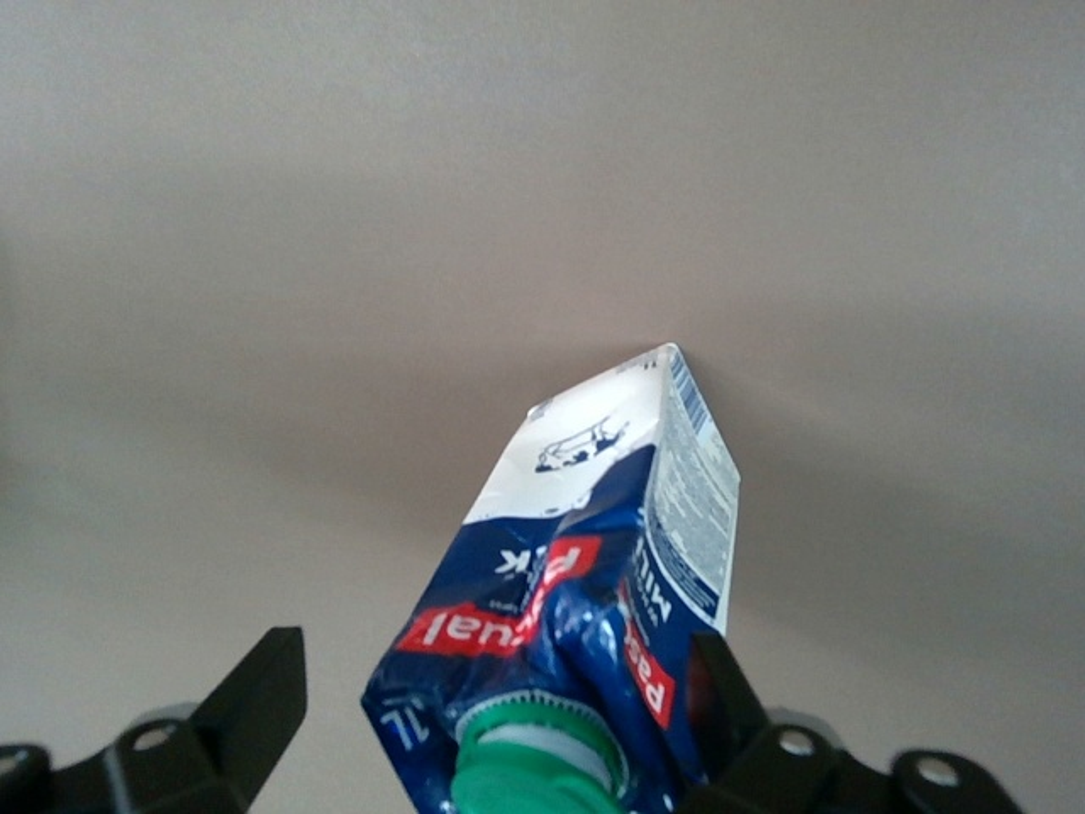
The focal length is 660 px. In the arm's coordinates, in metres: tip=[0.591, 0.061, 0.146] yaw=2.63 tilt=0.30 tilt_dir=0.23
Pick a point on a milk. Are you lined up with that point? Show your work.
Milk: at (587, 592)
Where the gripper would land: (503, 648)
Gap right in the image ≈ 0.026 m
Gap up in the image ≈ 0.038 m
Image right, in the arm's axes = (cos(yaw), sin(yaw)) = (cos(2.63), sin(2.63)) = (-0.872, 0.490)
Image up, in the arm's axes = (-sin(yaw), cos(yaw)) = (-0.490, -0.872)
Move = gap right * image right + gap up * image up = 0.026 * (-0.872, 0.490) + 0.038 * (-0.490, -0.872) = (-0.041, -0.020) m
Target = tip + move = (0.591, 0.061) + (-0.041, -0.020) = (0.550, 0.041) m
Distance to move = sqrt((-0.041)^2 + (-0.020)^2) = 0.046 m
Lined up (within 0.02 m)? 0.046 >= 0.02, so no
